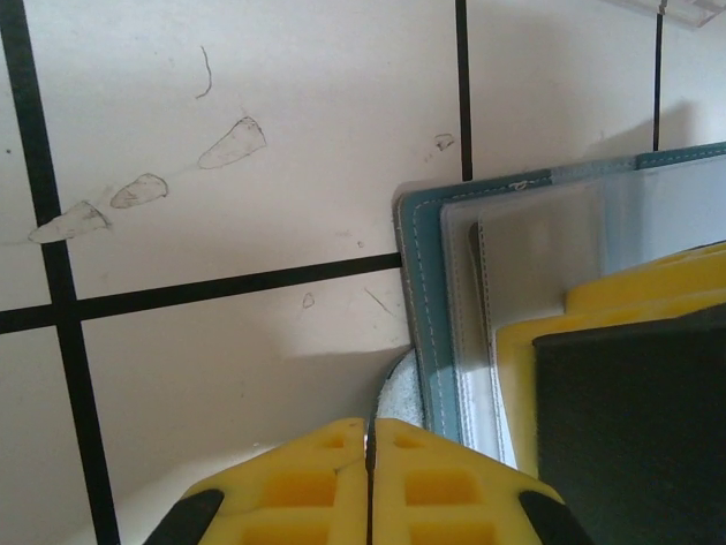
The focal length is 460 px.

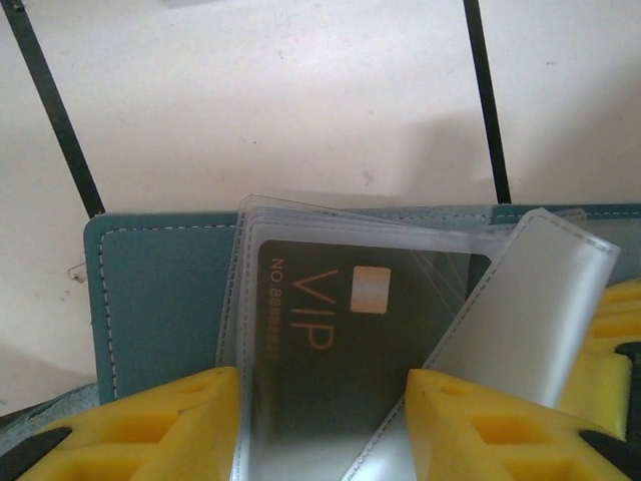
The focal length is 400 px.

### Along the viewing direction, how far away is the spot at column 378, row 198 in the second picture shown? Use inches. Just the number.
4.0

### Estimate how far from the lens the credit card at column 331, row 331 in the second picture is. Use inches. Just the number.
3.7

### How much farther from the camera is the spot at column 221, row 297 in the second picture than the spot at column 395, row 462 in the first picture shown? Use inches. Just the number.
1.0

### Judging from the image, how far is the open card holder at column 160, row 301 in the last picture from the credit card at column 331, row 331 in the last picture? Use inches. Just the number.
1.6

